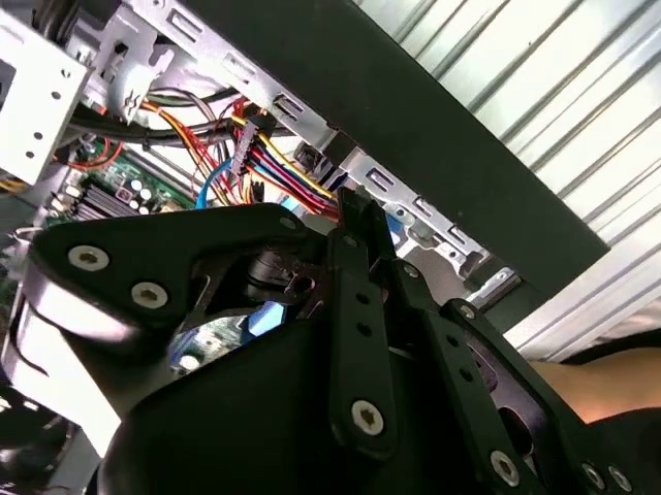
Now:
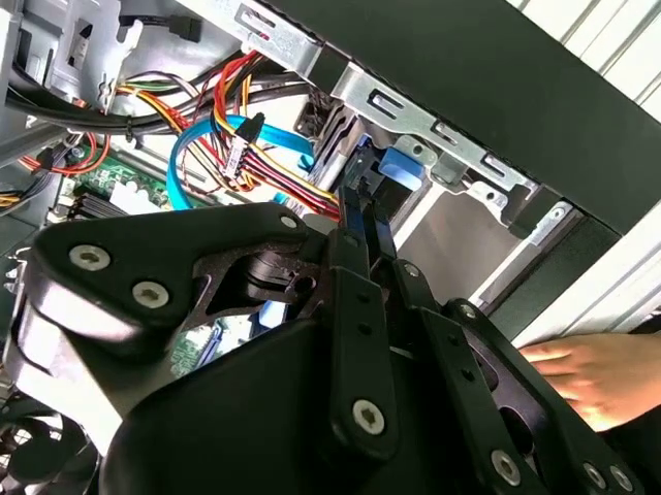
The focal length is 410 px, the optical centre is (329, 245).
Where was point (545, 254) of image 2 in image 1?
[490, 305]
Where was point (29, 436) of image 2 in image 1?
[7, 405]
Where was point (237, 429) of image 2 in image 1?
on the gripper
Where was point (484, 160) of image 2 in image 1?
[451, 230]
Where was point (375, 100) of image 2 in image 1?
[372, 176]
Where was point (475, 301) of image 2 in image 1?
hidden
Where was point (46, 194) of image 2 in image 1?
[52, 181]
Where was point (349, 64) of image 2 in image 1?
[356, 147]
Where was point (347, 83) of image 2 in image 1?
[352, 160]
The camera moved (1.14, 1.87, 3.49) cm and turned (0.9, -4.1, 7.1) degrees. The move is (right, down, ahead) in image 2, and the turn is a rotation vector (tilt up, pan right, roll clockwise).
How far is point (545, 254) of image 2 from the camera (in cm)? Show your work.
Same point in image 1: (490, 305)
Lens distortion: small
With the camera's turn undone = (490, 305) rotated by (-0.9, 4.1, -7.1) degrees = (532, 291)
Disparity in y = 291 - 254 = 37 px
Pixels from centre = 291 - 245 = 46 px
Depth = (focal length × move down - pixels from centre × move ahead) / disparity = (410 × 1.87 - 46 × 3.49) / 37 = (766.7 - 160.54) / 37 = 606.16 / 37 = 16.4 cm
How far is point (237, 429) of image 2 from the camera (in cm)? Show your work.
Same point in image 1: it moves with the camera, so can't triangulate
Depth ≈ 6.1 cm
